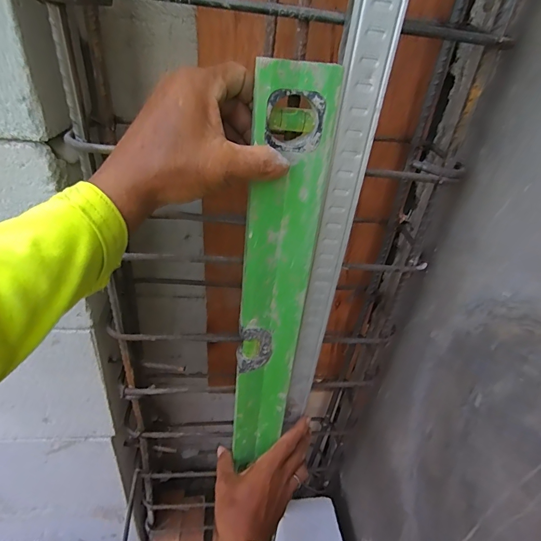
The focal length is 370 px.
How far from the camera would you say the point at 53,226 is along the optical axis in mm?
210

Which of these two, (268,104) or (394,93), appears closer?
(268,104)

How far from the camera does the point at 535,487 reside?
0.931ft

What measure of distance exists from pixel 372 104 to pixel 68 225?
218 millimetres

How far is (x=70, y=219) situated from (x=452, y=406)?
1.273 feet

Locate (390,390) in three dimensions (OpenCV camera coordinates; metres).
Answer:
(0.172, 0.173, 0.529)

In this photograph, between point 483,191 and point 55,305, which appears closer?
point 55,305

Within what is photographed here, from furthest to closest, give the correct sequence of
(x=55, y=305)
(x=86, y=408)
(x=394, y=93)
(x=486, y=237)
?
(x=86, y=408), (x=394, y=93), (x=486, y=237), (x=55, y=305)

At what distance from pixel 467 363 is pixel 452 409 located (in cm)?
5.6

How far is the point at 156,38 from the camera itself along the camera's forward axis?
37.5 centimetres

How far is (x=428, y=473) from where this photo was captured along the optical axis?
42.4 cm

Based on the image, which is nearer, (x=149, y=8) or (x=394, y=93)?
(x=149, y=8)

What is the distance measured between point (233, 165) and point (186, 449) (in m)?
0.66

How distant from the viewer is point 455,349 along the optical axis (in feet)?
1.24

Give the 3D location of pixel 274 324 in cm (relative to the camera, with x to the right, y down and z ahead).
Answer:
(0.4, 5.3, 36.1)

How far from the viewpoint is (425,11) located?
1.187 ft

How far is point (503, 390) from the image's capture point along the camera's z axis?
1.033ft

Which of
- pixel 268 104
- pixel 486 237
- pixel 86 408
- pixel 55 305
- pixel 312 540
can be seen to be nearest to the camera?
pixel 55 305

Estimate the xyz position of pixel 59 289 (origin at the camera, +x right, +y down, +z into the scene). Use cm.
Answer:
(-12.5, 1.2, 21.7)

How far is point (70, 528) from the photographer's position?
66.8 cm

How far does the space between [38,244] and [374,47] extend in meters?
0.24

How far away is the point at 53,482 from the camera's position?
0.58m

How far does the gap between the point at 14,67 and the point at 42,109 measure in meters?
0.03
